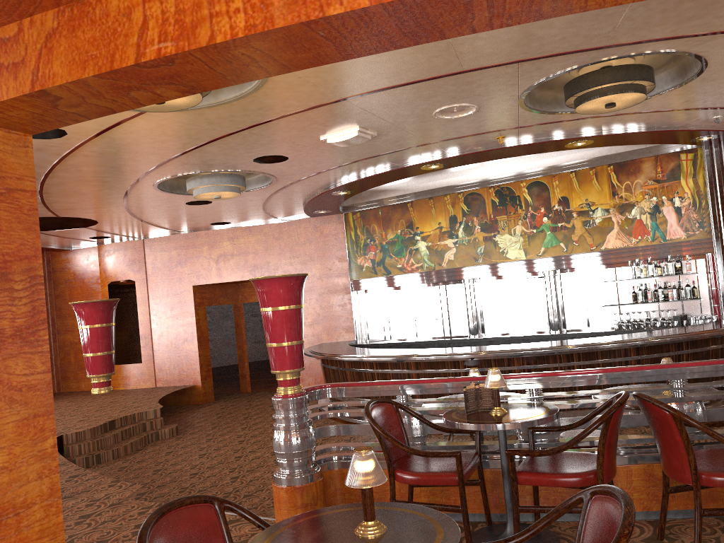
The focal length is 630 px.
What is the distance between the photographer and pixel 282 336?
3.94 m

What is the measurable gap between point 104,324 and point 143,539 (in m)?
3.54

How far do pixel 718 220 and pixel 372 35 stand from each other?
8931mm

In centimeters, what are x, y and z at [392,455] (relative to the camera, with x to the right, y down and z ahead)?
(18, 103, 369)

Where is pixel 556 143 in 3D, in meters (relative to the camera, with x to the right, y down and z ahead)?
(2.45, -1.72, 7.87)

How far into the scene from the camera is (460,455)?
329cm

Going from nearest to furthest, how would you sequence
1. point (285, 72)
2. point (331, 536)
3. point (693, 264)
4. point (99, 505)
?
point (285, 72) → point (331, 536) → point (99, 505) → point (693, 264)

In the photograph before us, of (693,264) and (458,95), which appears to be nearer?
(458,95)

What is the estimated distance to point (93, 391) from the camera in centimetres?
507

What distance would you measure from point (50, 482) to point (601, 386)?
688 centimetres

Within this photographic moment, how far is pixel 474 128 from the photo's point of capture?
7004 mm

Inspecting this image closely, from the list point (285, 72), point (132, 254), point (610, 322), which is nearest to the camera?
point (285, 72)

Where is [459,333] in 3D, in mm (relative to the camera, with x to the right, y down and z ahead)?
(1777, 965, 11377)

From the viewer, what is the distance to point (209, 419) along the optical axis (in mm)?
10915

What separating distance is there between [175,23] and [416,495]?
326 cm

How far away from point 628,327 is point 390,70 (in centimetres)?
635

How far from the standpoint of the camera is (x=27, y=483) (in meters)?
1.88

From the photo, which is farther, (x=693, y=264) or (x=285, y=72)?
(x=693, y=264)

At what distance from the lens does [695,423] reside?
2881 mm

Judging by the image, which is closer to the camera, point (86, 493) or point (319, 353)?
point (86, 493)

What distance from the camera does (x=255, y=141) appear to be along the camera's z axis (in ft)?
21.9

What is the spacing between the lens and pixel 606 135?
25.3 ft

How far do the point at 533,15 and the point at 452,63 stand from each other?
365cm
